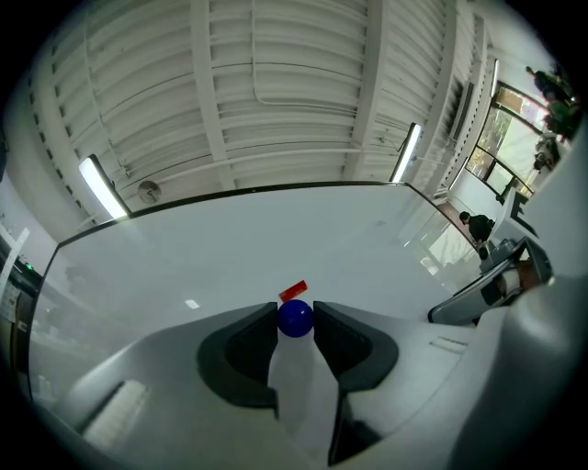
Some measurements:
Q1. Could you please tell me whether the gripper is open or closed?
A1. The gripper's fingers are partly open, with a blue ball between their tips.

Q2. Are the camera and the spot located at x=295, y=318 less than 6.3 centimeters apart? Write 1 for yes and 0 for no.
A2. 0

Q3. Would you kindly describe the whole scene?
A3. This is a wide-angle view from a gripper with dark fingers, with a blue ball at their tips and a small red block just beyond it on a glossy white surface. Overhead there is a white ribbed ceiling with beams and bright light fixtures. On the right, there are windows, a person in dark clothing and part of what looks like another gripper or robot arm.

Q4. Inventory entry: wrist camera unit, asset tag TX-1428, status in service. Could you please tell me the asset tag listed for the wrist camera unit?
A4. TX-1428

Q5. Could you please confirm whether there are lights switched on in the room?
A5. Yes, there are.

